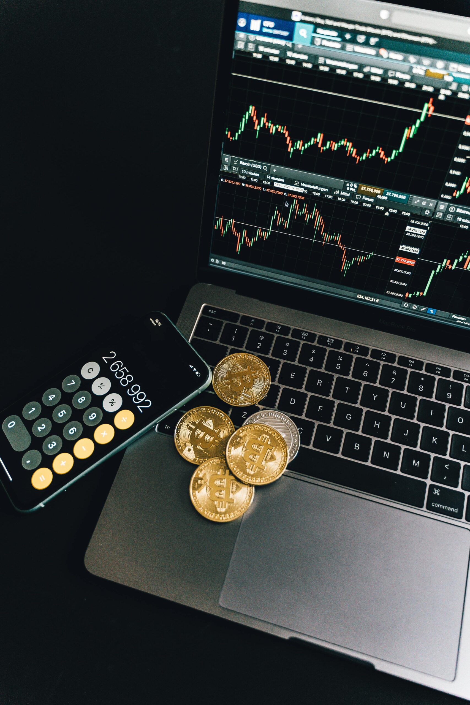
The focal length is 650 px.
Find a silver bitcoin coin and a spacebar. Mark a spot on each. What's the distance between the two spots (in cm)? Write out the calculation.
Silver bitcoin coin: pixel (280, 427), depth ≈ 42.1 cm
Spacebar: pixel (359, 476), depth ≈ 41.1 cm
Gap in the image plane ≈ 5.8 cm
Depth gap = 42.1 − 41.1 = 1.0 cm
Straight-line distance = √(gap in the image plane² + depth gap²) = √(5.8² + 1.0²) = 5.9 cm
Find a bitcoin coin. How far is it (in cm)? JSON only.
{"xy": [219, 491], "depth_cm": 40.0}
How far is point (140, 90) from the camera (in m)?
0.524
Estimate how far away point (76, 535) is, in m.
0.401
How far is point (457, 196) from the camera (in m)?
0.386
